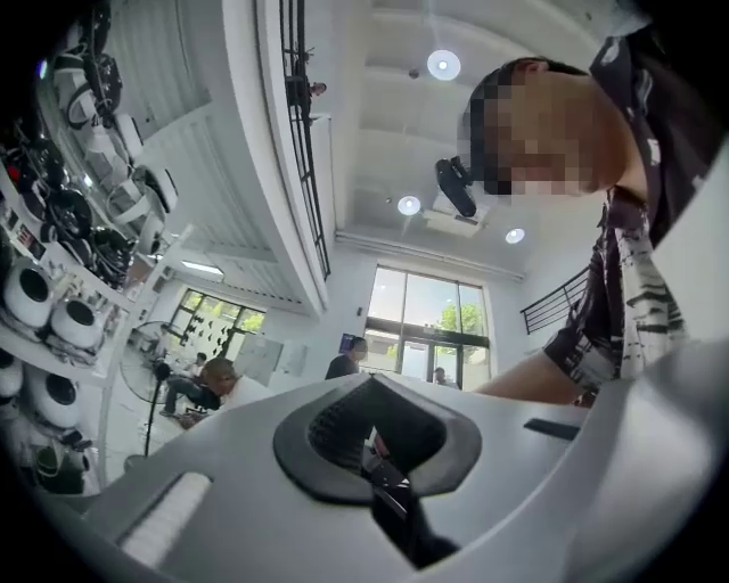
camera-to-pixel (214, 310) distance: 410 cm
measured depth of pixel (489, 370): 378 cm
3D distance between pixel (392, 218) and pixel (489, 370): 514 cm
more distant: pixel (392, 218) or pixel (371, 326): pixel (392, 218)
